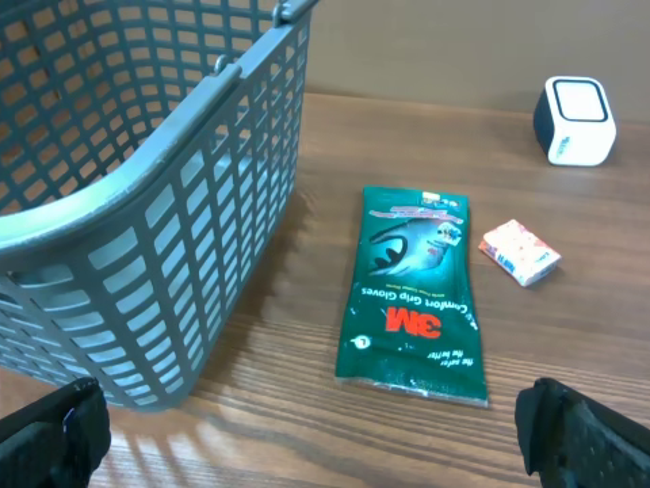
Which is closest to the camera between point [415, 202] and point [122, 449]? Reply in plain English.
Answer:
That would be point [122, 449].
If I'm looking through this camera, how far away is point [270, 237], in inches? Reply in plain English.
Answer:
Maybe 20.1 in.
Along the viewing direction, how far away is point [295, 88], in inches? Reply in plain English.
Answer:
I'd estimate 15.8 in.
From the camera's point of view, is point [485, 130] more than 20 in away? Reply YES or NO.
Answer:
YES
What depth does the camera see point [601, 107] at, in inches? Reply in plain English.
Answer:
The depth is 25.7 in.
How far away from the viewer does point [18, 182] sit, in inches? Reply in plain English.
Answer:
17.1 in or so.
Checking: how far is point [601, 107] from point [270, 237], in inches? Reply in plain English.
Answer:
About 21.0 in, straight-line.
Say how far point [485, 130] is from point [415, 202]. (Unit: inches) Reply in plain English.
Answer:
I'd say 10.2 in.
